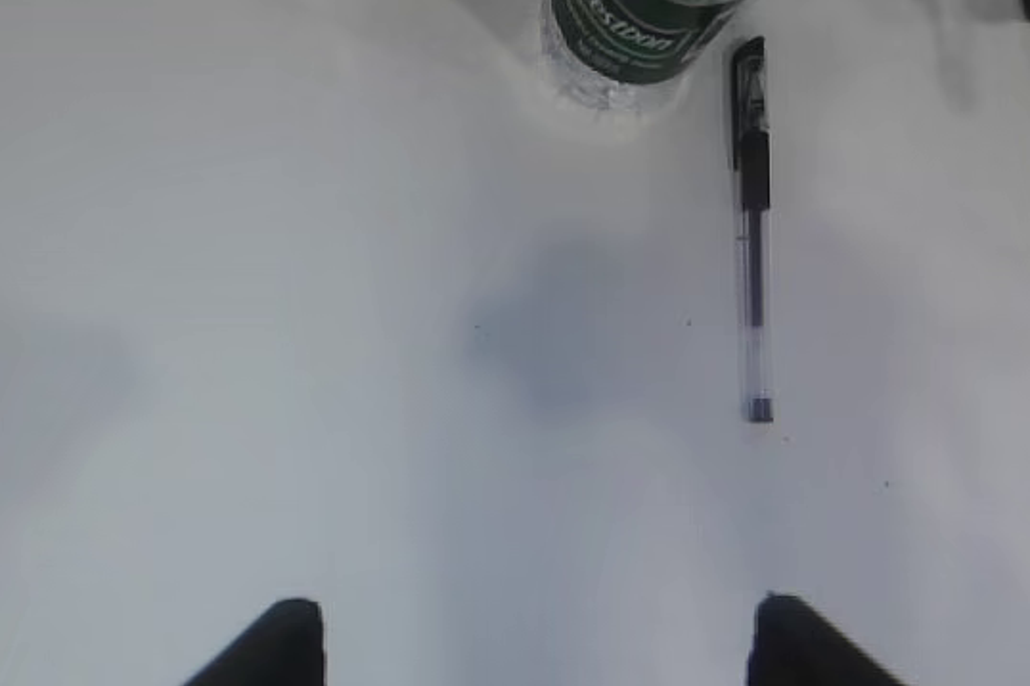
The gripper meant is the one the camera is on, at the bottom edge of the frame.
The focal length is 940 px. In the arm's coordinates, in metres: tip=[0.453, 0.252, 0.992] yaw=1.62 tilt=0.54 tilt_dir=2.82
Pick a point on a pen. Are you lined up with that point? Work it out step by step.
Pen: pixel (747, 64)
Where the gripper would land: (396, 583)
Error right in the picture ≈ 0.132 m
Error up in the picture ≈ 0.203 m
Picture right, in the arm's axes = (cos(yaw), sin(yaw)) = (cos(1.62), sin(1.62)) = (-0.049, 0.999)
Picture up, in the arm's axes = (-sin(yaw), cos(yaw)) = (-0.999, -0.049)
Move = error right * picture right + error up * picture up = 0.132 * (-0.049, 0.999) + 0.203 * (-0.999, -0.049) = (-0.209, 0.122) m
Target = tip + move = (0.453, 0.252) + (-0.209, 0.122) = (0.244, 0.374) m
Length of the move = sqrt((-0.209)^2 + 0.122^2) = 0.242 m
Lined up (within 0.02 m)? 0.242 >= 0.02, so no
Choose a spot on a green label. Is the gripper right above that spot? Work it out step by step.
Green label: pixel (632, 35)
Where the gripper would land: (396, 583)
Error right in the picture ≈ 0.066 m
Error up in the picture ≈ 0.177 m
Picture right, in the arm's axes = (cos(yaw), sin(yaw)) = (cos(1.62), sin(1.62)) = (-0.049, 0.999)
Picture up, in the arm's axes = (-sin(yaw), cos(yaw)) = (-0.999, -0.049)
Move = error right * picture right + error up * picture up = 0.066 * (-0.049, 0.999) + 0.177 * (-0.999, -0.049) = (-0.180, 0.057) m
Target = tip + move = (0.453, 0.252) + (-0.180, 0.057) = (0.273, 0.309) m
Length of the move = sqrt((-0.180)^2 + 0.057^2) = 0.189 m
Lined up (within 0.02 m)? 0.189 >= 0.02, so no
